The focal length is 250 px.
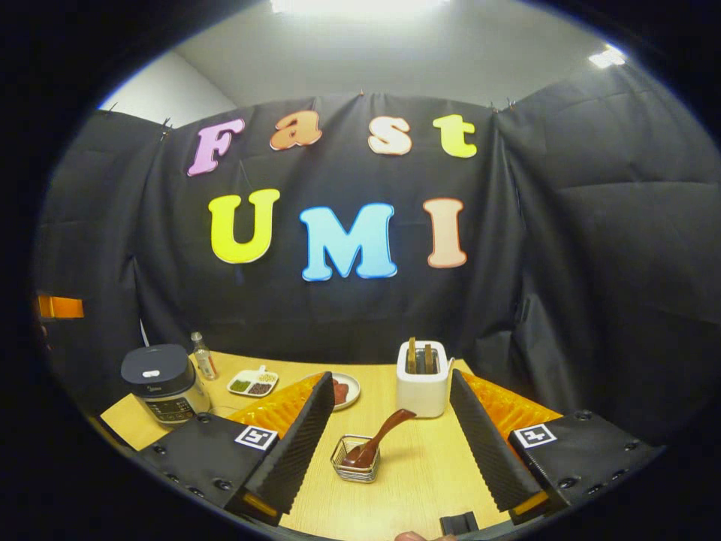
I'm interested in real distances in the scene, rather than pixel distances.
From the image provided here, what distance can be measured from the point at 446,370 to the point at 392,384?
248 mm

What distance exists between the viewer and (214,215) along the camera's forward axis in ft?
2.817

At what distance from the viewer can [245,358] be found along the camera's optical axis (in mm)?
859

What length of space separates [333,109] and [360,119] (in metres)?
0.141

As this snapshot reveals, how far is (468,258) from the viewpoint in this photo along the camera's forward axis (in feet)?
2.913

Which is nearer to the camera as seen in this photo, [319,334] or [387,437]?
[387,437]

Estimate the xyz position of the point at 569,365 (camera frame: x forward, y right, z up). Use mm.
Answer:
(514, 693, -369)

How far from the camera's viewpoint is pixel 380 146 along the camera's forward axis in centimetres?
86.2

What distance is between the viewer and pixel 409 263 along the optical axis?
882mm

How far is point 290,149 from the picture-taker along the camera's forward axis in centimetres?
85.6

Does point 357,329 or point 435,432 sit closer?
point 435,432

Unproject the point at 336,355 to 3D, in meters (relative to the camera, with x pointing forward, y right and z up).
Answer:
(0.901, -0.102, -0.382)

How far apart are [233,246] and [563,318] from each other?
127.3 centimetres

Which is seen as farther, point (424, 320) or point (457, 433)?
point (424, 320)

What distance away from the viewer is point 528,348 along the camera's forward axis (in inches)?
27.54

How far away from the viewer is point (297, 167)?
86.0cm

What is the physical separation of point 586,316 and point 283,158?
1.291 meters

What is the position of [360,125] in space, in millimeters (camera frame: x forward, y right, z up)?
(856, -25, 701)

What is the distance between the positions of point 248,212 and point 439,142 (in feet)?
2.828

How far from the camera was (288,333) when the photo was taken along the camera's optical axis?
0.900 meters

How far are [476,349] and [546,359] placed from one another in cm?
31.3
